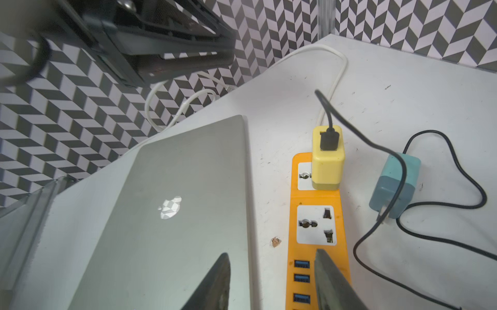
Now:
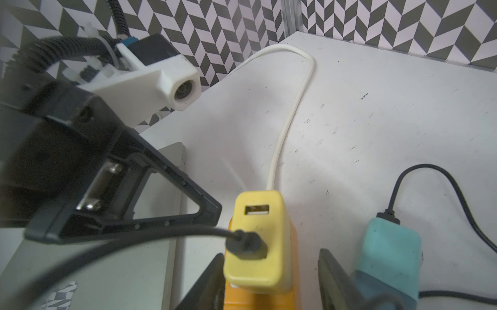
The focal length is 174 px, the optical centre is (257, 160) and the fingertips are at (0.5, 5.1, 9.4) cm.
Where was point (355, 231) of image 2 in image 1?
[376, 171]
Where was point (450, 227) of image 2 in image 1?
[443, 170]
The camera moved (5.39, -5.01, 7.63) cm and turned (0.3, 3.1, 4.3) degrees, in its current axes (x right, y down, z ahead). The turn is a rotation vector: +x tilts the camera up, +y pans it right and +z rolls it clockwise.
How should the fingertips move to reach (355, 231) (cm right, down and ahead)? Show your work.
Match in image 1: (376, 171)
Lens distortion: small
Corrected for the turn = (376, 171) rotated by (-0.3, -3.1, -4.3) degrees = (363, 163)
Disparity in y = 163 - 231 = -68 px
Pixels from centre = 163 - 160 = 3 px
Depth = (focal length * move down - pixels from centre * move ahead) / disparity = (174 * (-5.01) - 3 * 7.63) / (-68) = (-871.74 - 22.89) / (-68) = -894.63 / (-68) = 13.2 cm
Right of the camera ≈ 7.3 cm
Down from the camera ≈ 5.0 cm
From the fingertips = (right, down, depth) - fingertips = (7.3, 5.0, 13.2) - (0.5, 5.1, 9.4) = (6.8, -0.1, 3.8) cm
Between the fingers? no
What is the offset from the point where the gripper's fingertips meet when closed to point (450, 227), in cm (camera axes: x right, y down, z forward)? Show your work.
Match in image 1: (443, 170)
Lens distortion: small
Corrected for the turn = (443, 170) rotated by (-0.3, -3.1, -4.3) degrees = (424, 157)
Disparity in y = 157 - 227 = -70 px
Pixels from centre = 157 - 160 = -3 px
Depth = (focal length * move down - pixels from centre * move ahead) / disparity = (174 * (-5.01) - (-3) * 7.63) / (-70) = (-871.74 - (-22.89)) / (-70) = -848.85 / (-70) = 12.1 cm
Right of the camera ≈ 13.4 cm
Down from the camera ≈ 4.4 cm
From the fingertips = (right, down, depth) - fingertips = (13.4, 4.4, 12.1) - (0.5, 5.1, 9.4) = (12.9, -0.7, 2.7) cm
Between the fingers? no
